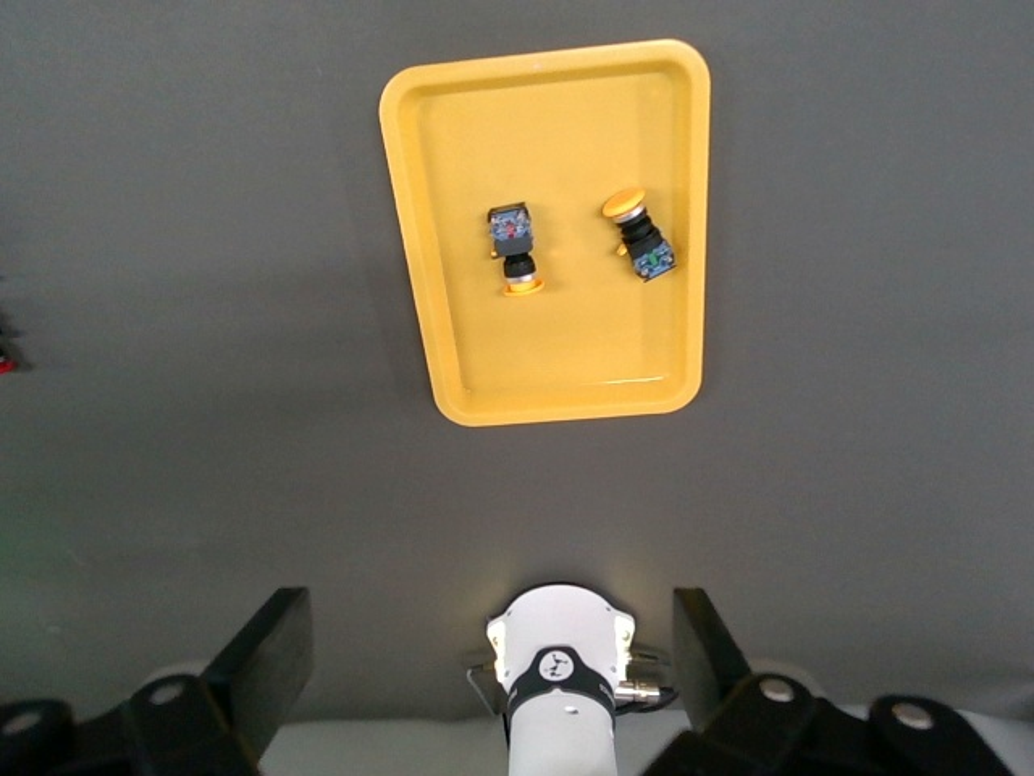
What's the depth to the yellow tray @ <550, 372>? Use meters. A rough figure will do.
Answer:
0.64 m.
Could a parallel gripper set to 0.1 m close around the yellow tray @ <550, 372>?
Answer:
No.
